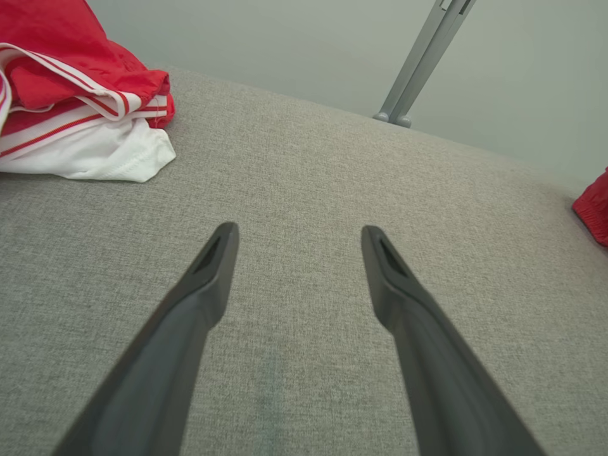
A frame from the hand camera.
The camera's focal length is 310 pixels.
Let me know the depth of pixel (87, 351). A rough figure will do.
Approx. 6 in.

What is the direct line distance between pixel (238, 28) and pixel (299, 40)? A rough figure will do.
Approx. 4 in.

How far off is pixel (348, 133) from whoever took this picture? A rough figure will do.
Approx. 13 in.

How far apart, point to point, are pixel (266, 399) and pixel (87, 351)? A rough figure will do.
Approx. 3 in.

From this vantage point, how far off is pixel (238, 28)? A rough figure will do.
Approx. 19 in.

